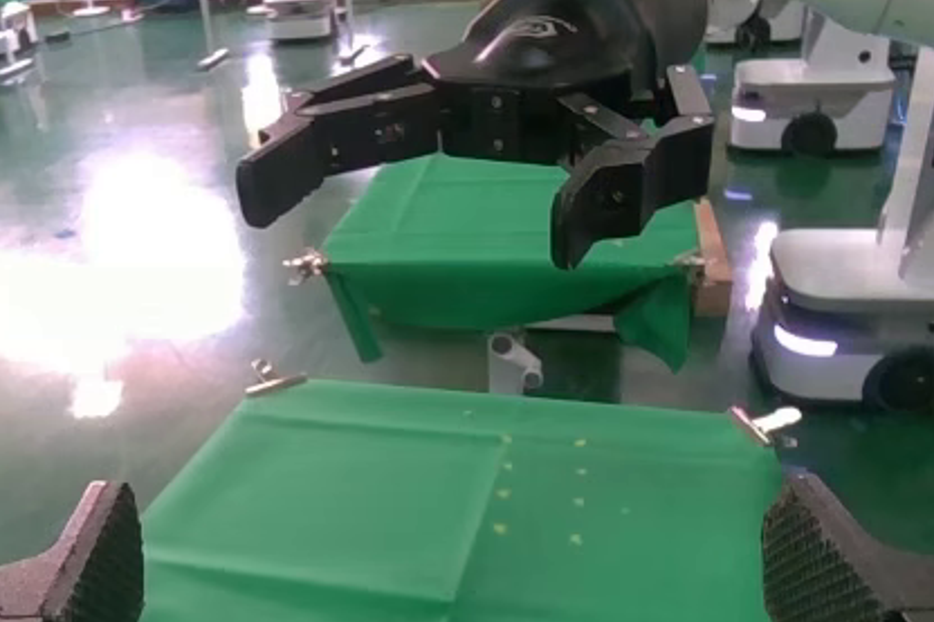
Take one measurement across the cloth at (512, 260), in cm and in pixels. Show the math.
True span ≈ 49.2 cm
Edges: (326, 255), (676, 266)
Span in the image = √((676 - 326)² + (266 - 255)²) = 350 px
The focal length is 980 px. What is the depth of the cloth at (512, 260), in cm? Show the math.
Depth = focal length × true span / span in the image = 980 × 49.2 / 350 = 137.8 cm
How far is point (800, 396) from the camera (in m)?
2.060
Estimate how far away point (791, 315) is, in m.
2.019
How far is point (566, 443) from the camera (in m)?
0.974
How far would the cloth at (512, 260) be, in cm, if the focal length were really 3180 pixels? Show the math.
Depth = focal length × true span / span in the image = 3180 × 49.2 / 350 = 447.0 cm
